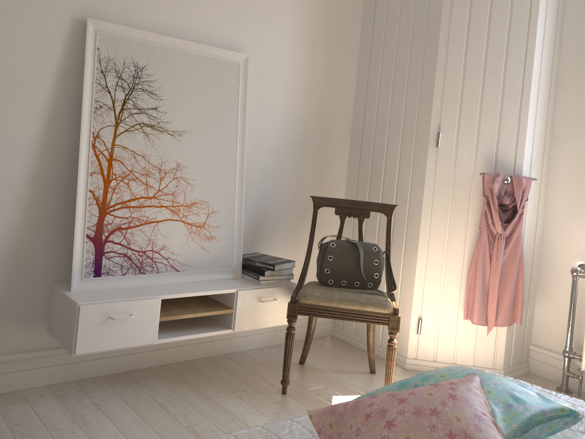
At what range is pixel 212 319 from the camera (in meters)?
2.90

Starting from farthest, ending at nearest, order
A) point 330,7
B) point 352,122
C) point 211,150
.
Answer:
point 352,122 → point 330,7 → point 211,150

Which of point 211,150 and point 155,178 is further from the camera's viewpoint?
point 211,150

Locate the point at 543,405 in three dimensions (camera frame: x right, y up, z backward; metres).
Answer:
(0.55, -0.40, -1.28)

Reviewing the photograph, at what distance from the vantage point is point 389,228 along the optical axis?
10.0 feet

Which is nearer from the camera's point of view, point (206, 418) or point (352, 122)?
point (206, 418)

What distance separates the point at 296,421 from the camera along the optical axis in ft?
4.46

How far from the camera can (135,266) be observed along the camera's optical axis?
8.59ft

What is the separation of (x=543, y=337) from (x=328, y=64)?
2.00 m

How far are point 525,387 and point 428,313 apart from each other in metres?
1.84

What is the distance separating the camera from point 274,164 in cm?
320

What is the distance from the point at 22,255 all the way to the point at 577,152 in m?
2.83

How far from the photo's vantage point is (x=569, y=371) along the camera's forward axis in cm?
308

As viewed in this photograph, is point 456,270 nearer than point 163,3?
No

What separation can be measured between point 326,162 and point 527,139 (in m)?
1.15

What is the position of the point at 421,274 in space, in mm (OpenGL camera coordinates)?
(707, -300, -3162)

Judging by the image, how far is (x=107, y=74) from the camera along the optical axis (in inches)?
97.7

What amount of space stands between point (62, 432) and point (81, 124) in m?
1.20

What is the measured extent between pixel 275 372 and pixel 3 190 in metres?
1.54

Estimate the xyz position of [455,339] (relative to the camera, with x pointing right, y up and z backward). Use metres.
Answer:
(0.89, -0.65, -3.18)

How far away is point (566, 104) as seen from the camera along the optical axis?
3132mm

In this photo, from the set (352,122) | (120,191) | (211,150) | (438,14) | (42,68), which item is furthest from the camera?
(352,122)

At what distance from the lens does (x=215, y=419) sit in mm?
2428
